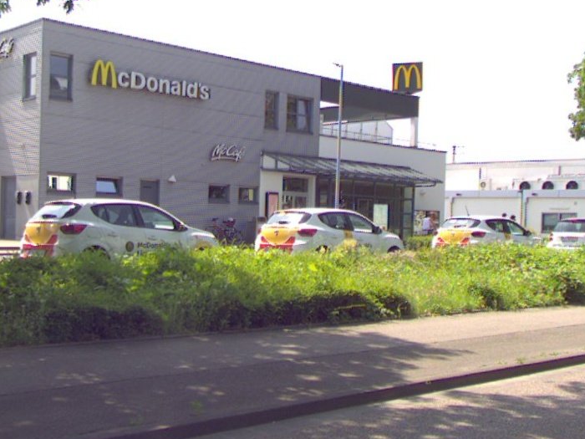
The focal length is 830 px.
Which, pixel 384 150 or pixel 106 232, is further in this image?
pixel 384 150

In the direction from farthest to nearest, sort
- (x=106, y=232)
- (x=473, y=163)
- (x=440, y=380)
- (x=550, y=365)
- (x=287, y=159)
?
1. (x=473, y=163)
2. (x=287, y=159)
3. (x=106, y=232)
4. (x=550, y=365)
5. (x=440, y=380)

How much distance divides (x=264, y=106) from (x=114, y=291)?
27597mm

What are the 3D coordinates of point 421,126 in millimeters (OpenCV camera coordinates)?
(6701, -4738, 45811)

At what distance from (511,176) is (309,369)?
233ft

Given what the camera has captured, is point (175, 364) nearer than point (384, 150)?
Yes

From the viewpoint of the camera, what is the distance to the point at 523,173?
76.1 metres

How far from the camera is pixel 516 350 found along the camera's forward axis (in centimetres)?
1074

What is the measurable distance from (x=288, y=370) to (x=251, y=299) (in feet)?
9.63

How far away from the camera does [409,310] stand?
1388 cm

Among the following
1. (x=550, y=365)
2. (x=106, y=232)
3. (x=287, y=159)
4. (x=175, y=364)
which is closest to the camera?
(x=175, y=364)

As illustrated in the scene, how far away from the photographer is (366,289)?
42.7ft

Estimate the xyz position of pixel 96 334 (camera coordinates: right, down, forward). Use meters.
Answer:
(-2.25, 1.27, 9.26)

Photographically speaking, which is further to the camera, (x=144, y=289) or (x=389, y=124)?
(x=389, y=124)

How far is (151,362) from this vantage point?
8.20 meters

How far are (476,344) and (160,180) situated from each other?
23060 mm

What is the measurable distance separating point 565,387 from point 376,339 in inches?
99.2

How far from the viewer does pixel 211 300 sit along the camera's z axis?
35.2 feet

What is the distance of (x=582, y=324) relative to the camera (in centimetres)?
1385

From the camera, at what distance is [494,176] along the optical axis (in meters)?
77.1

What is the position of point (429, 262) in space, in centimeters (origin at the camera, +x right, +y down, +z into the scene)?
(292, 90, 1875)

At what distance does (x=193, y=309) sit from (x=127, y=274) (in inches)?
62.2

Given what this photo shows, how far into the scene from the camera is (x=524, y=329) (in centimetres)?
1271
